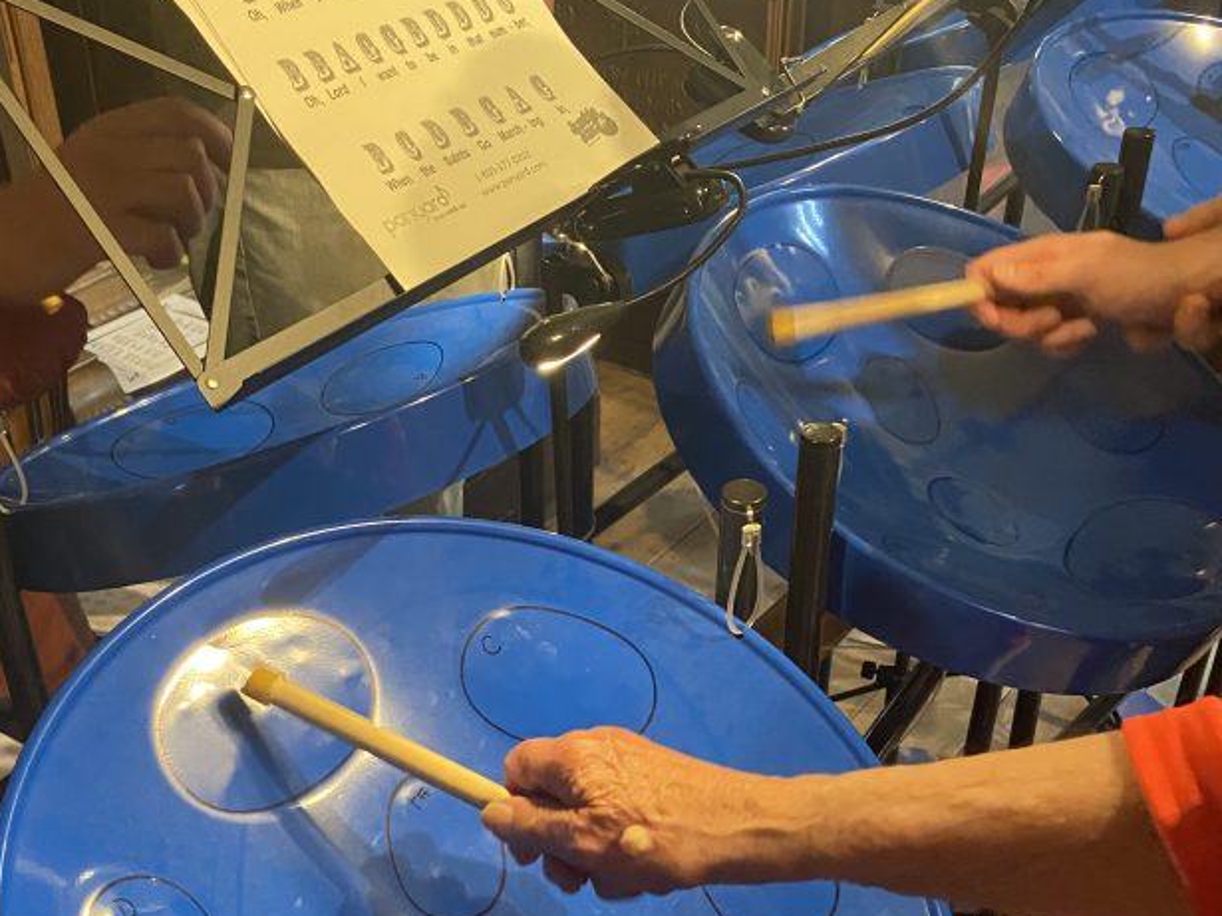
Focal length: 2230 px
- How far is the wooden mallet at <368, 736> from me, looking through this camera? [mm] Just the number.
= 1202
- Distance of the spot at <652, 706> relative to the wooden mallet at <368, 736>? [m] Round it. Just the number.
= 0.19
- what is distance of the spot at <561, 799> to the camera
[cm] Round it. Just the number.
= 114
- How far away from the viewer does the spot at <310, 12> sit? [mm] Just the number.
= 1098
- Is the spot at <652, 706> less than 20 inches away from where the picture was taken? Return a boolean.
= false
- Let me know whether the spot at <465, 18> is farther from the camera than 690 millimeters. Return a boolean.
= true
